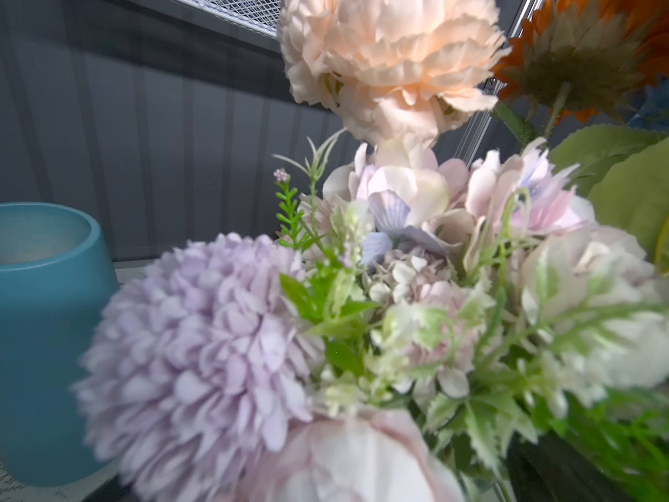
Between the surface at (175, 157) and the surface at (649, 159), the one lying at greater depth is the surface at (175, 157).
The camera is separated from the surface at (182, 77) by 409 mm.
The depth offset of the surface at (69, 255) relative to the surface at (454, 115) is 52 mm.
The vector from the surface at (182, 107) to the surface at (182, 77) has a length of 37 mm.
Between the surface at (182, 107) and the surface at (94, 233), the object deeper in the scene is the surface at (182, 107).
The Euclidean distance from the surface at (69, 255) to the surface at (175, 157) measures 326 mm.
